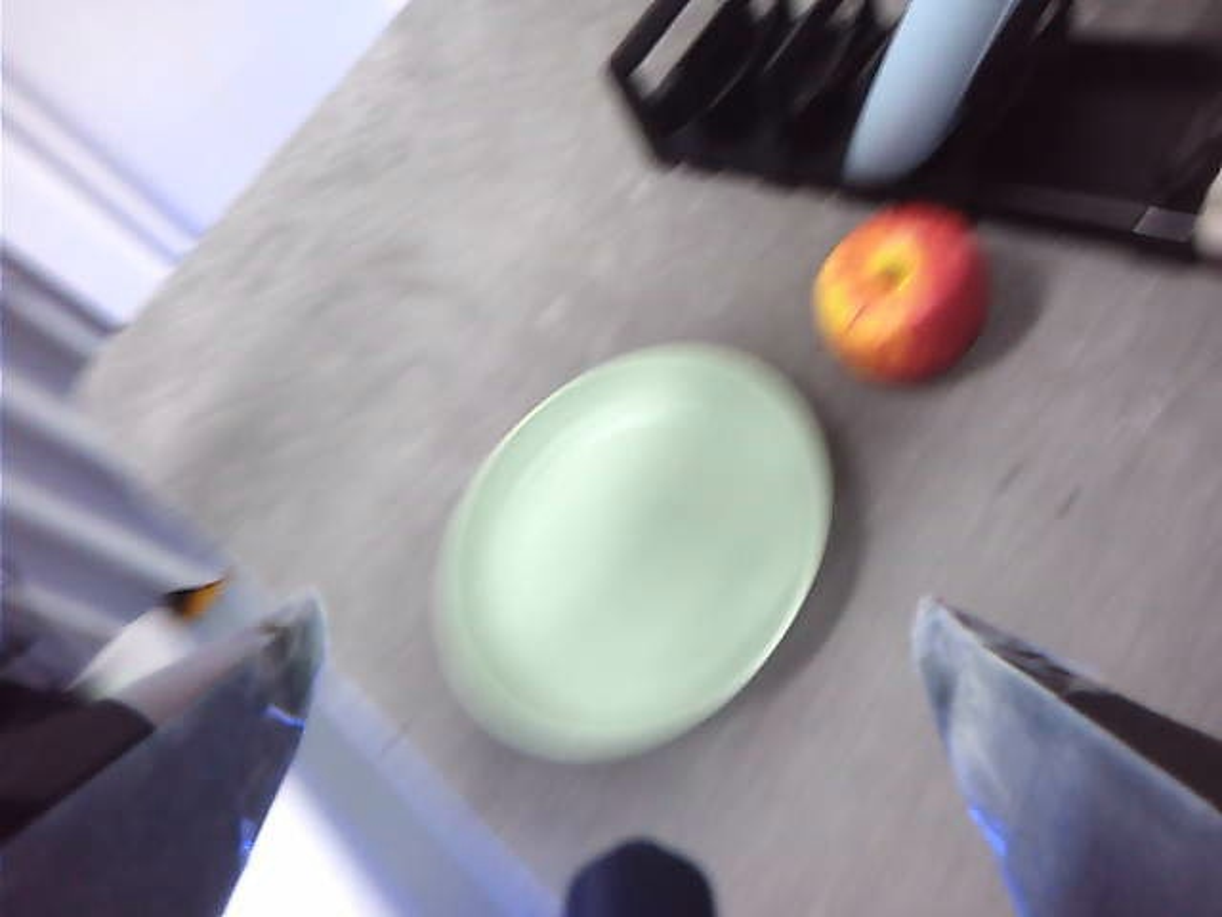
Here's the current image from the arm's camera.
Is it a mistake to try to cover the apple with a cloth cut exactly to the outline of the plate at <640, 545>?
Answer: No
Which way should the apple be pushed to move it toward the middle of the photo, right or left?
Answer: Left
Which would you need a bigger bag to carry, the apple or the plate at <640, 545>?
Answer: The plate
